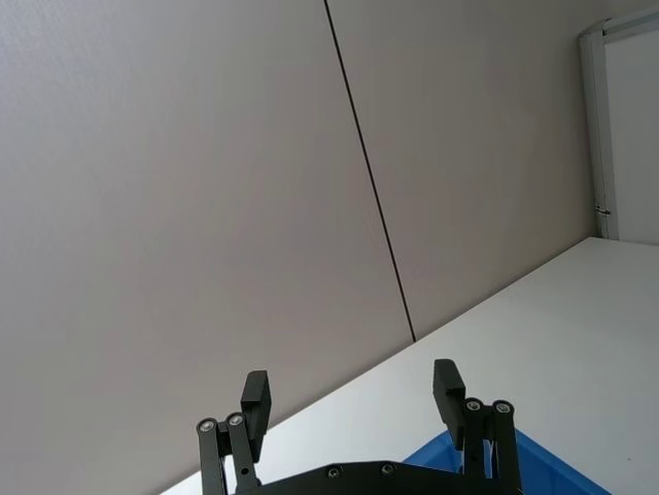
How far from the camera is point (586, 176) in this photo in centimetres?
71.5

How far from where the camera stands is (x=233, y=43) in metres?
0.436

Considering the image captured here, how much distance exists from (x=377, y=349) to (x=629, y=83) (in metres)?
0.540

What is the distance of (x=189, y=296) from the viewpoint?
17.89 inches

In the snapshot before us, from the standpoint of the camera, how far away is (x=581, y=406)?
411mm

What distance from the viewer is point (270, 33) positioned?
45.1cm

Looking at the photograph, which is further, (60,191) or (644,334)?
(644,334)

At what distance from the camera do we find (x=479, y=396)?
0.459 m

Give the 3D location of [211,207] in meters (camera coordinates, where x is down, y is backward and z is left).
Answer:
(-0.037, -0.450, 0.133)

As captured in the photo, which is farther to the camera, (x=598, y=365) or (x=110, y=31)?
(x=598, y=365)

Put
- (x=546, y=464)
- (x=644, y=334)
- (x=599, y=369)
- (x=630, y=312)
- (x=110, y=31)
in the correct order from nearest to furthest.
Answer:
(x=546, y=464), (x=110, y=31), (x=599, y=369), (x=644, y=334), (x=630, y=312)

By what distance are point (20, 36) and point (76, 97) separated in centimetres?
6.2

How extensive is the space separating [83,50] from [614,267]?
2.463ft

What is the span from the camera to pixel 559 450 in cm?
37.2

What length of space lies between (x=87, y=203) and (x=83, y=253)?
0.050m

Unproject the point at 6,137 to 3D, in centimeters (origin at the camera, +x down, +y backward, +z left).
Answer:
(-9.4, -36.3, 29.4)

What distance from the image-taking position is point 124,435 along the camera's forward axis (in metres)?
0.441

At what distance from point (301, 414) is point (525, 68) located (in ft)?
1.956

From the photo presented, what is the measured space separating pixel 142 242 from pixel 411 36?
41.6 cm

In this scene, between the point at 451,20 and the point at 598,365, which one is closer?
the point at 598,365

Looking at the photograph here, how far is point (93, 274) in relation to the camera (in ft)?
1.344

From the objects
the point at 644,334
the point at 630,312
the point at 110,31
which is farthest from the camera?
the point at 630,312

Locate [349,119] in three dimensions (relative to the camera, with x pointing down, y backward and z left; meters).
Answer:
(-0.153, -0.507, -0.023)
